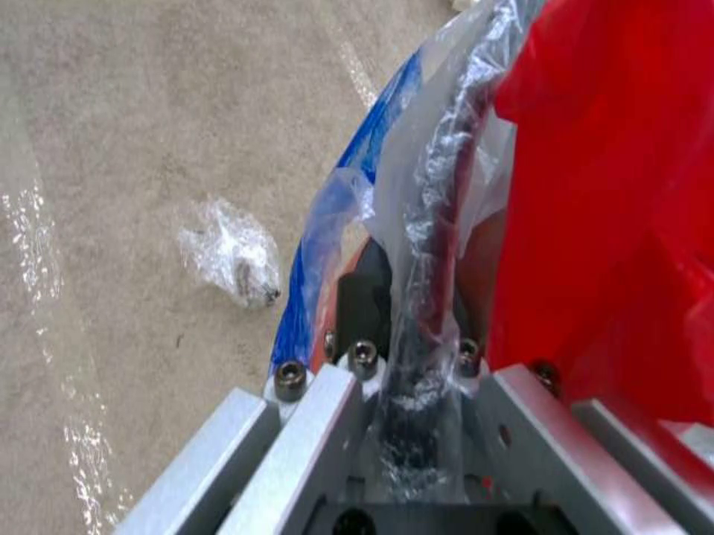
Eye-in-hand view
[request] If you measured straight from pixel 25,373 to pixel 122,287 with a ruler, what would you get?
[reply] 11.1 centimeters
[request] 20 centimeters: is pixel 91,425 farther than that from the camera? Yes or no?
[reply] yes
[request] Is the distance from the camera to pixel 122,287 smaller than the distance from the camera to pixel 175,89? Yes or no?
[reply] yes
[request] Estimate the distance between the camera and pixel 25,373.
[reply] 38.7 centimeters
[request] Say whether pixel 234,46 sits closer to the lens than pixel 119,410 does. Yes or no?
[reply] no
[request] how far is pixel 91,425 from pixel 234,46 in real life
[reply] 49.3 centimeters
[request] distance camera pixel 224,29
[reply] 64.5 centimeters
